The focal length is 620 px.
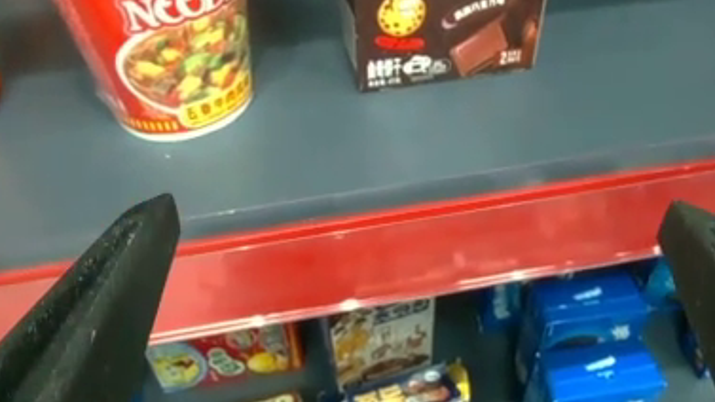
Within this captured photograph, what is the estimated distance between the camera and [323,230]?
0.760ft

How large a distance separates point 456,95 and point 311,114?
0.225 feet

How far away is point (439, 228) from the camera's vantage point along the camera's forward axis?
0.241m

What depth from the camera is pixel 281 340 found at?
0.626 metres

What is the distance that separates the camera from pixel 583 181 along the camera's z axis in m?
0.251

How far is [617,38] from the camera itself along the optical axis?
334 millimetres

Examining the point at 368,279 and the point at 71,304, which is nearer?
the point at 71,304

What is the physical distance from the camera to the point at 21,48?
0.345m

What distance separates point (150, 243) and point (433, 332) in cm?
52.8

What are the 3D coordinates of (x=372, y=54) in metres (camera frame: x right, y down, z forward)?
(0.007, -0.067, 0.292)

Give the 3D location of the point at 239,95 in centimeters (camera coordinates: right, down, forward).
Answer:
(-5.3, -4.7, 28.6)

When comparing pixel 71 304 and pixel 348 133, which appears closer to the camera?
pixel 71 304

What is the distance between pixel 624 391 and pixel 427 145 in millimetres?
355

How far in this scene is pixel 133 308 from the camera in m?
0.104

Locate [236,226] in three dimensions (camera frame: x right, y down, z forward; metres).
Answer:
(-0.047, 0.010, 0.242)

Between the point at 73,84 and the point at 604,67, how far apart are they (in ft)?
0.871

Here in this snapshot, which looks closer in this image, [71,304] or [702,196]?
[71,304]

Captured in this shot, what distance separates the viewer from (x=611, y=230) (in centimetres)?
25.8

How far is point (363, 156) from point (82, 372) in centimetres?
19.1

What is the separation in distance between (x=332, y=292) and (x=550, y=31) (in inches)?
7.74

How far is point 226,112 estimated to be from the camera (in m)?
0.284
